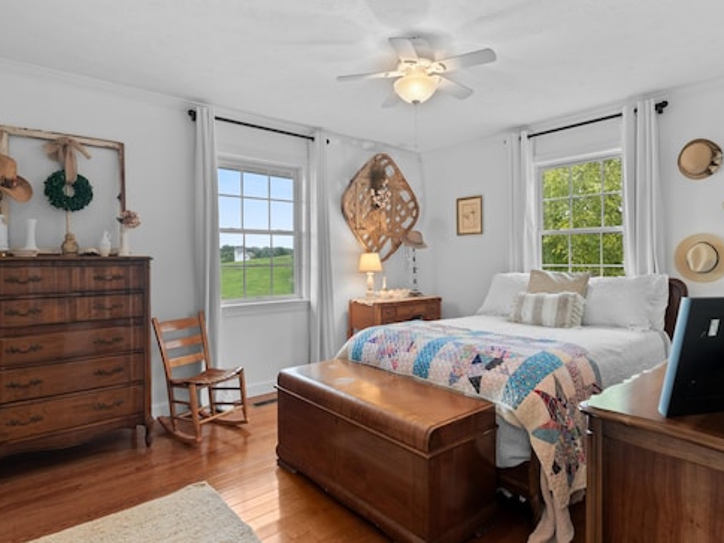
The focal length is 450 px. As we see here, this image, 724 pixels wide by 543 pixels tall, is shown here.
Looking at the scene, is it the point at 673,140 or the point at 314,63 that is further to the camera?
the point at 673,140

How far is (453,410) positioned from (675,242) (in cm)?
266

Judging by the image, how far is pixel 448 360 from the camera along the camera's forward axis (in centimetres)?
243

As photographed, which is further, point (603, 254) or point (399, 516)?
point (603, 254)

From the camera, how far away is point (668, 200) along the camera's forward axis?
3.54 meters

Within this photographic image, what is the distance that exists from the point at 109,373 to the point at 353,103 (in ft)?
8.88

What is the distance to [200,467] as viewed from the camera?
2739 mm

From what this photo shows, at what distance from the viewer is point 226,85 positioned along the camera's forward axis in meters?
3.33

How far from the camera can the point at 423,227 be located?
543 centimetres

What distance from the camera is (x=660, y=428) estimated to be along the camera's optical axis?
104 centimetres

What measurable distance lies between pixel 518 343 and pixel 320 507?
136 centimetres

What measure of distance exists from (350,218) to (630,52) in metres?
2.75

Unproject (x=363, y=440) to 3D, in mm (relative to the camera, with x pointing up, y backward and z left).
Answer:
(-794, -2125, -7)

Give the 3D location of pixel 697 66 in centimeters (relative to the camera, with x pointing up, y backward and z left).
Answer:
(139, -302, -227)

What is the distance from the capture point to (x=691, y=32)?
2.57 m

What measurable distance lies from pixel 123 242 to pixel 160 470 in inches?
59.5

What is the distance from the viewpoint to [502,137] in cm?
460

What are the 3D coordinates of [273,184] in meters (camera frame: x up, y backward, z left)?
(0.84, -4.33, 0.85)

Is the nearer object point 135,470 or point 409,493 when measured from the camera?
point 409,493

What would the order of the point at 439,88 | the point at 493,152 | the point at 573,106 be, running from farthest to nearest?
the point at 493,152, the point at 573,106, the point at 439,88

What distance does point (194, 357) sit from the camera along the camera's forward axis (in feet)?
11.5

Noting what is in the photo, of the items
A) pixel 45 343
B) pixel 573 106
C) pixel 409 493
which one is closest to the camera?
pixel 409 493

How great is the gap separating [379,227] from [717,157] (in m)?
2.93
